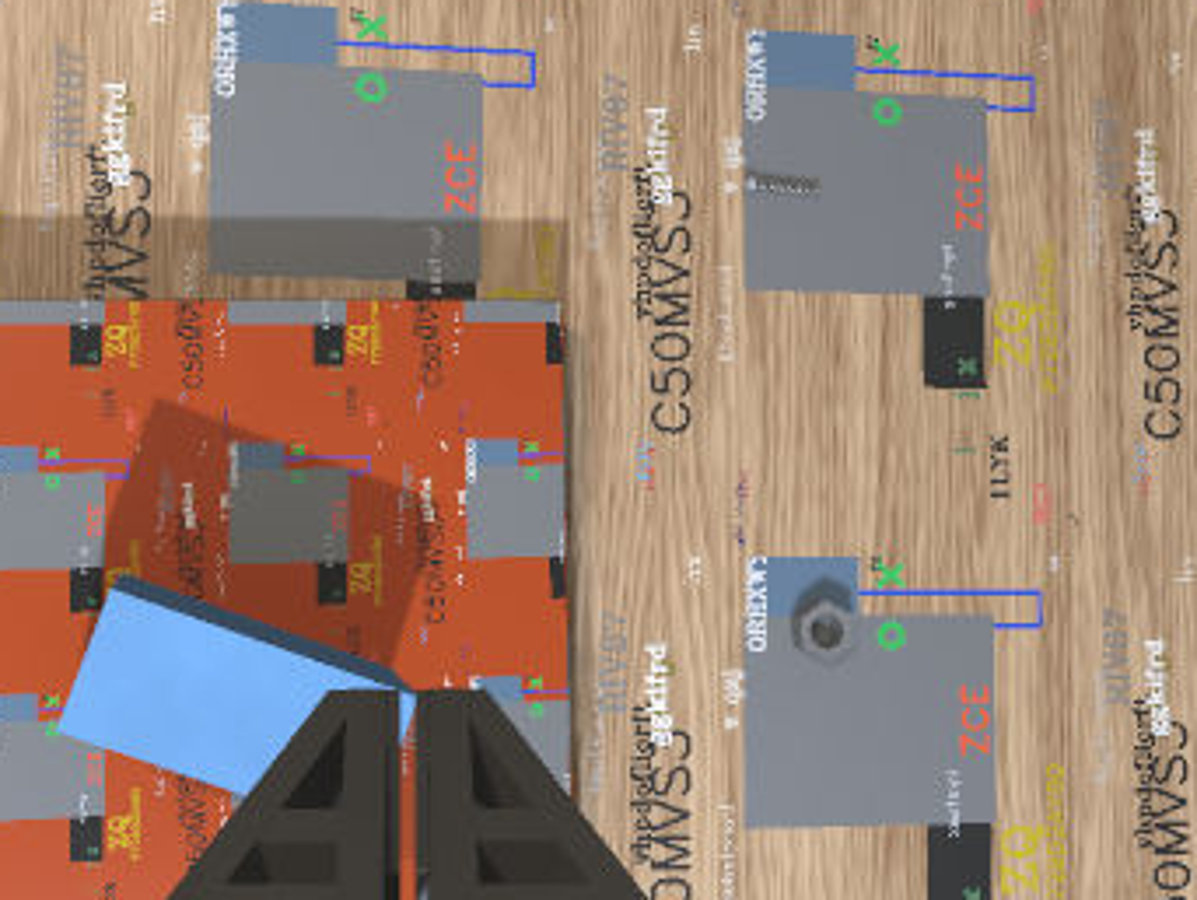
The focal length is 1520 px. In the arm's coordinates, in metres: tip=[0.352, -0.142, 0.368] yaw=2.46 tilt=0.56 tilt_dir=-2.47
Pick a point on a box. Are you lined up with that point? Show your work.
Box: pixel (211, 495)
Where the gripper would land: (259, 538)
Error right in the image ~ -0.013 m
Error up in the image ~ 0.011 m
Image right, in the arm's axes = (cos(yaw), sin(yaw)) = (cos(2.46), sin(2.46)) = (-0.777, 0.630)
Image up, in the arm's axes = (-sin(yaw), cos(yaw)) = (-0.630, -0.777)
Move = error right * image right + error up * image up = -0.013 * (-0.777, 0.630) + 0.011 * (-0.630, -0.777) = (0.003, -0.017) m
Target = tip + move = (0.352, -0.142) + (0.003, -0.017) = (0.355, -0.159) m
Distance to move = sqrt(0.003**2 + (-0.017)**2) = 0.017 m
Lined up (within 0.02 m)? 0.017 < 0.02, so yes
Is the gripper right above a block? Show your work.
Block: pixel (204, 684)
Where the gripper would land: (259, 538)
Error right in the image ~ -0.015 m
Error up in the image ~ -0.031 m
Image right, in the arm's axes = (cos(yaw), sin(yaw)) = (cos(2.46), sin(2.46)) = (-0.777, 0.630)
Image up, in the arm's axes = (-sin(yaw), cos(yaw)) = (-0.630, -0.777)
Move = error right * image right + error up * image up = -0.015 * (-0.777, 0.630) + (-0.031) * (-0.630, -0.777) = (0.031, 0.015) m
Target = tip + move = (0.352, -0.142) + (0.031, 0.015) = (0.383, -0.127) m
Distance to move = sqrt(0.031**2 + 0.015**2) = 0.034 m
Lined up (within 0.02 m)? 0.034 >= 0.02, so no
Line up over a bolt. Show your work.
Bolt: pixel (782, 187)
Where the gripper would land: (259, 538)
Error right in the image ~ 0.160 m
Error up in the image ~ 0.106 m
Image right, in the arm's axes = (cos(yaw), sin(yaw)) = (cos(2.46), sin(2.46)) = (-0.777, 0.630)
Image up, in the arm's axes = (-sin(yaw), cos(yaw)) = (-0.630, -0.777)
Move = error right * image right + error up * image up = 0.160 * (-0.777, 0.630) + 0.106 * (-0.630, -0.777) = (-0.191, 0.018) m
Target = tip + move = (0.352, -0.142) + (-0.191, 0.018) = (0.161, -0.124) m
Distance to move = sqrt((-0.191)**2 + 0.018**2) = 0.192 m
Lined up before the move (within 0.02 m)? 0.192 >= 0.02, so no
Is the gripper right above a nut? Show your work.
Nut: pixel (838, 635)
Where the gripper would land: (259, 538)
Error right in the image ~ 0.176 m
Error up in the image ~ -0.031 m
Image right, in the arm's axes = (cos(yaw), sin(yaw)) = (cos(2.46), sin(2.46)) = (-0.777, 0.630)
Image up, in the arm's axes = (-sin(yaw), cos(yaw)) = (-0.630, -0.777)
Move = error right * image right + error up * image up = 0.176 * (-0.777, 0.630) + (-0.031) * (-0.630, -0.777) = (-0.117, 0.135) m
Target = tip + move = (0.352, -0.142) + (-0.117, 0.135) = (0.235, -0.007) m
Distance to move = sqrt((-0.117)**2 + 0.135**2) = 0.179 m
Lined up (within 0.02 m)? 0.179 >= 0.02, so no
